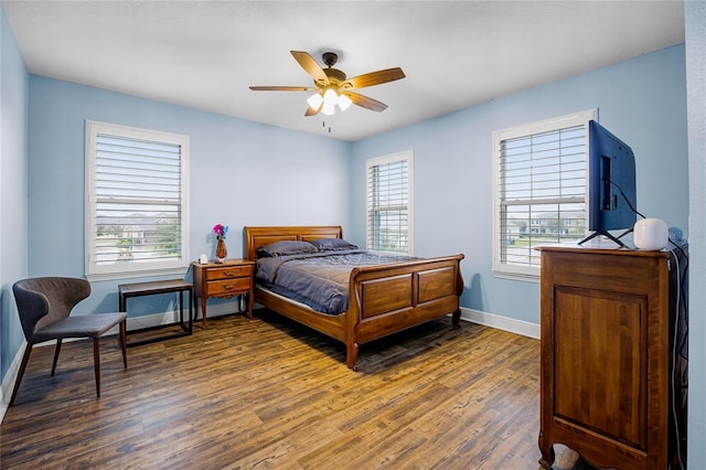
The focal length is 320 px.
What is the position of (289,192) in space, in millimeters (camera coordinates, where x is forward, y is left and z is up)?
(4996, 990, 663)

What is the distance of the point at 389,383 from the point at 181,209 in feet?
10.6

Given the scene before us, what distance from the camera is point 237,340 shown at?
337cm

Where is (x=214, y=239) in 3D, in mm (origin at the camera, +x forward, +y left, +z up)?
(4277, 1851, -66)

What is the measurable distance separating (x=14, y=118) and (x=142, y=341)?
221 cm

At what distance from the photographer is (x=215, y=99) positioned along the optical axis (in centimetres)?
379

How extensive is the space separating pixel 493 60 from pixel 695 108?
85.2 inches

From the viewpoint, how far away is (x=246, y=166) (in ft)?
14.9

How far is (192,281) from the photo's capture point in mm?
4090

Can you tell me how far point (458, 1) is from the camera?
211 centimetres

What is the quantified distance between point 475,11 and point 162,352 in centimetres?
385

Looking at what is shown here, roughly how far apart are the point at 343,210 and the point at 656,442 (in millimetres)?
4824

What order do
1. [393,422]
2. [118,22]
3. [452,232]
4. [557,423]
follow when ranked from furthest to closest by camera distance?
1. [452,232]
2. [118,22]
3. [393,422]
4. [557,423]

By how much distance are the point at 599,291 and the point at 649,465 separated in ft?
2.32

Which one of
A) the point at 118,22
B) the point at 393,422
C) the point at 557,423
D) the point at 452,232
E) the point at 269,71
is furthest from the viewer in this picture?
the point at 452,232

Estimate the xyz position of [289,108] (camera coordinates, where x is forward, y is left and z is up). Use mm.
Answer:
(4074, 808, 1608)

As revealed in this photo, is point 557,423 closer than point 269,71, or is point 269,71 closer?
point 557,423

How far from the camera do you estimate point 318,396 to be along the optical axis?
2.28 meters

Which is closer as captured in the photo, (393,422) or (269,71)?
(393,422)

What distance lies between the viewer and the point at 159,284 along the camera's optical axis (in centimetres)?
356

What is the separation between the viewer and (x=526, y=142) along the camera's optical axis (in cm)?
355

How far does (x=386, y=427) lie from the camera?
1926mm

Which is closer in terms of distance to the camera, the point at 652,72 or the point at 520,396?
the point at 520,396
